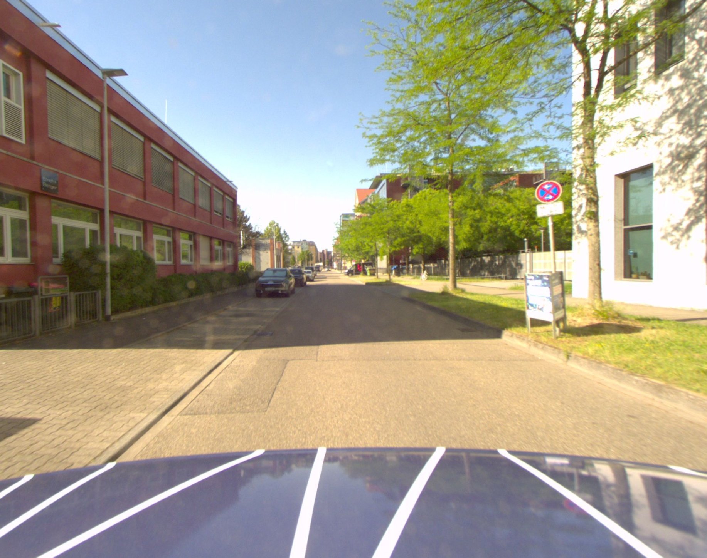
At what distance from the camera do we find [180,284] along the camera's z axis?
1445 cm

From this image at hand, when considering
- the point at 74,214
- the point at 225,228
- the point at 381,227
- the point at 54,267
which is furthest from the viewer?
the point at 381,227

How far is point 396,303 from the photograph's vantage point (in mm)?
16781

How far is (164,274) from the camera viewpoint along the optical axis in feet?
54.3

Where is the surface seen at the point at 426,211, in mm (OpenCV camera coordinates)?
(6361, -6050, 32098)

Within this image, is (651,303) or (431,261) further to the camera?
(431,261)

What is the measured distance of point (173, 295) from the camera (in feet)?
44.6

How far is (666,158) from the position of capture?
11.4m

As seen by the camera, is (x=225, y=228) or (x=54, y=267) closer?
(x=54, y=267)

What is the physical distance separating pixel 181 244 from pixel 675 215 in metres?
20.5

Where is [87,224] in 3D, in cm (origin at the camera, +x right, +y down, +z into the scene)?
(-965, -196, 1179)

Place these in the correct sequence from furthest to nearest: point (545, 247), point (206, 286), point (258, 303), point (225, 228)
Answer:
point (545, 247) → point (225, 228) → point (206, 286) → point (258, 303)

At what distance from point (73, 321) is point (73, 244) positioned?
5.19 m

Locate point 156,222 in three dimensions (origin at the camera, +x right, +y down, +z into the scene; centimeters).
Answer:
(-905, -259, 1514)

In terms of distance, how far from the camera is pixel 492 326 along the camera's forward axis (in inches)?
365

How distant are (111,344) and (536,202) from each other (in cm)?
930

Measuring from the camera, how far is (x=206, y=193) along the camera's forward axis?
22692 mm

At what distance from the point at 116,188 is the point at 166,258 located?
505 cm

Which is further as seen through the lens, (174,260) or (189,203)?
(189,203)

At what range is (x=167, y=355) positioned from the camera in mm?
6608

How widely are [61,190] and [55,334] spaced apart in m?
4.59

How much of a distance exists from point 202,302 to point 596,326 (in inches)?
584

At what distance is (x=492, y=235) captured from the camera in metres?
37.9
